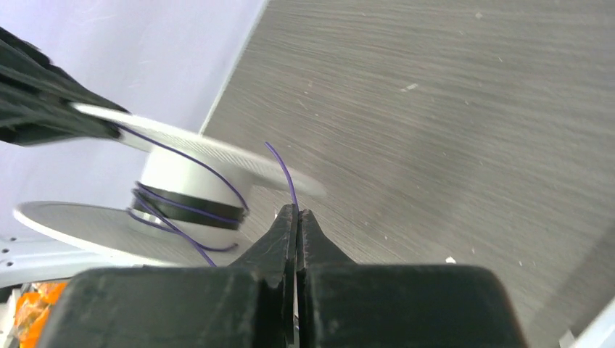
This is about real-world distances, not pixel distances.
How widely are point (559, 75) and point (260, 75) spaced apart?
0.499 meters

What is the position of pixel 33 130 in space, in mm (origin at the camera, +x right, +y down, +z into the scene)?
(-162, -28, 186)

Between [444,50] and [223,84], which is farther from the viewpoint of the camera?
[223,84]

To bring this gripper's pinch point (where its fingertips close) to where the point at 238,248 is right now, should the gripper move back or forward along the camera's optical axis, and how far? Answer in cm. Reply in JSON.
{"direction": "forward", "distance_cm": 8.4}

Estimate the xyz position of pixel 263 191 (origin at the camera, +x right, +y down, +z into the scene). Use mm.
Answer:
(-73, 24, 571)

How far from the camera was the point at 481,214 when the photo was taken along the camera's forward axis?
1.166 feet

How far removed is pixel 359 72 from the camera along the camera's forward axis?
1.661 feet

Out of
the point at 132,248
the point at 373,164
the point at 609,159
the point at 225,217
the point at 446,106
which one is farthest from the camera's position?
the point at 373,164

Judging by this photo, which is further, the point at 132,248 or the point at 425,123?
the point at 425,123

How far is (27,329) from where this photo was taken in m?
0.756

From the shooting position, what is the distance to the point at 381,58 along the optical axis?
1.601ft

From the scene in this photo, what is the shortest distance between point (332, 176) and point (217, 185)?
29.9cm

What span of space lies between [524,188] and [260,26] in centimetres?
60.8

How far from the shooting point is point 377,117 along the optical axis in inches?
18.38

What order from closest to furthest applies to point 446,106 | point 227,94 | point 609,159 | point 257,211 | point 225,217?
point 225,217
point 609,159
point 446,106
point 257,211
point 227,94

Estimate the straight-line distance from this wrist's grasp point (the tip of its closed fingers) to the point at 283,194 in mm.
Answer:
394

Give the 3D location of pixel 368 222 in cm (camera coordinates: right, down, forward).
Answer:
(8.9, 6.1, 43.6)

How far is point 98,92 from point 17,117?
1.838 ft

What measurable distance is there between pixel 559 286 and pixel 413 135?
0.753 ft

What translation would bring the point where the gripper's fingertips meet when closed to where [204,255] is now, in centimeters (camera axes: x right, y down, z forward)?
(-6.1, 3.2, 5.2)

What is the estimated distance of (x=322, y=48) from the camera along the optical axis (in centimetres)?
56.9

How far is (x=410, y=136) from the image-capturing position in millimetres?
428

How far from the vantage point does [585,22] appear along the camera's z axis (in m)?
0.340

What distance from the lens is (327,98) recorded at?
1.748 feet

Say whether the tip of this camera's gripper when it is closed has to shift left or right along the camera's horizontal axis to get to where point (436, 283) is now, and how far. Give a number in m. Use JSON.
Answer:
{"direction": "right", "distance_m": 0.017}

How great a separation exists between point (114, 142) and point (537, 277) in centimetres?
79.0

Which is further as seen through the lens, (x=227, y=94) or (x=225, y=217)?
(x=227, y=94)
